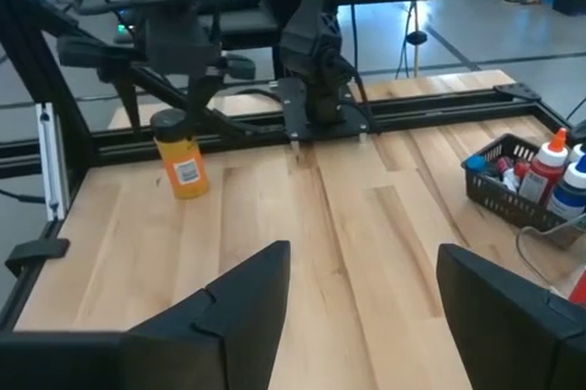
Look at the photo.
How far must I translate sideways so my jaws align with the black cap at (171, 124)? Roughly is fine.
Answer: Probably 21cm left.
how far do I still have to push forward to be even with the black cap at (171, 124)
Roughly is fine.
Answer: 36cm ahead.
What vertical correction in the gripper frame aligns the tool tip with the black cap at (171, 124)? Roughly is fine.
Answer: Move 3cm down.
